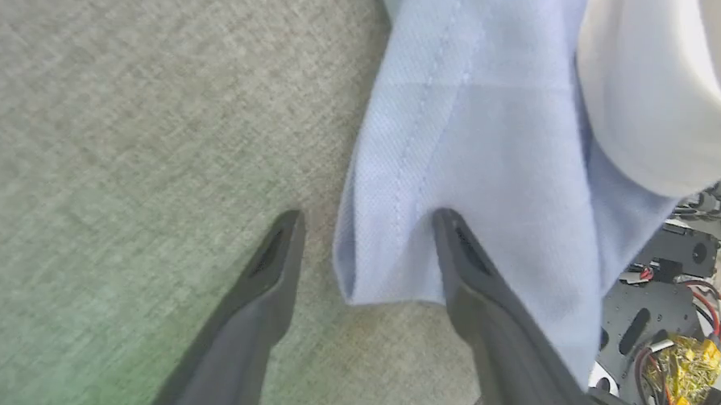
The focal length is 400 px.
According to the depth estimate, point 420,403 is 11.3 centimetres from the camera.
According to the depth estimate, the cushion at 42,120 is 6.4 centimetres from the camera.
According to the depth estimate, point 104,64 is 6.6 centimetres from the camera.
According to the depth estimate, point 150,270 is 7.5 centimetres from the camera.
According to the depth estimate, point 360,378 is 10.1 centimetres from the camera.
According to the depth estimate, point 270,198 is 8.1 centimetres from the camera.
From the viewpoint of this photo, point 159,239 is 7.5 centimetres away.
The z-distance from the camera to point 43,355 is 7.1 centimetres.
